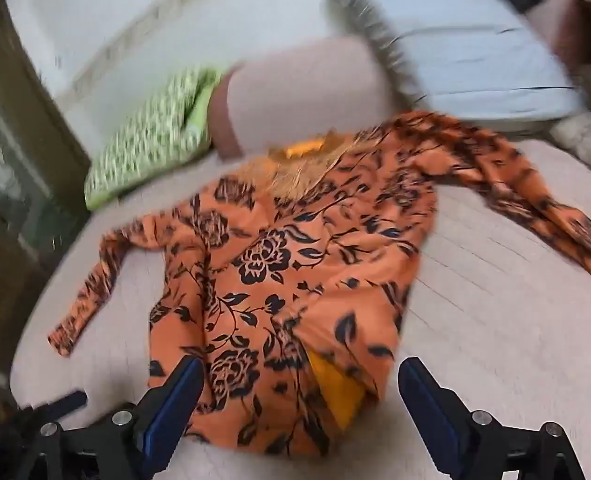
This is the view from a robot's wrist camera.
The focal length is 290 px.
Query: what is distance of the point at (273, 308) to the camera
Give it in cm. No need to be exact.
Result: 27
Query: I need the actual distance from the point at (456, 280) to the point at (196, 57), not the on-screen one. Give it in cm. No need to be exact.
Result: 99
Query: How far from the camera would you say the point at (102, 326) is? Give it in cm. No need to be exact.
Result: 38
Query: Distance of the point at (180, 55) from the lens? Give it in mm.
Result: 786
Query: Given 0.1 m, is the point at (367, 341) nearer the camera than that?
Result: No.
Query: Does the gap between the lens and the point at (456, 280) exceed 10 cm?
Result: Yes.
